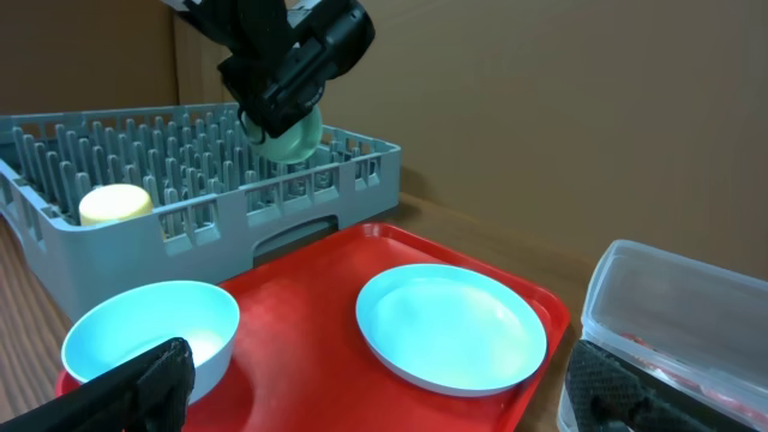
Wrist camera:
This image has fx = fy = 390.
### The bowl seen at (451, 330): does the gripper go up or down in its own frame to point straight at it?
Down.

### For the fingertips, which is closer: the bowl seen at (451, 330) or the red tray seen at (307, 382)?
The red tray.

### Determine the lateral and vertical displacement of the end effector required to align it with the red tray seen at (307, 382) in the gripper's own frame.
6.0 cm left, 18.6 cm down.

